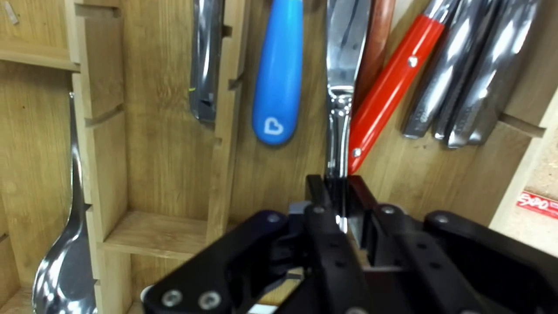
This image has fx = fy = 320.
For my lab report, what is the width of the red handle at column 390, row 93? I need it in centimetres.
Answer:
1.5
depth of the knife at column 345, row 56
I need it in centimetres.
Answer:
14.9
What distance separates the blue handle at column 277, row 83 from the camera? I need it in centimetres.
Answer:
15.6
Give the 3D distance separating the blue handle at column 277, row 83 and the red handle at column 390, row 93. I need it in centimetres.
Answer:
5.5
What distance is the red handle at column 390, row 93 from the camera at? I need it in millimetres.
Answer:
156
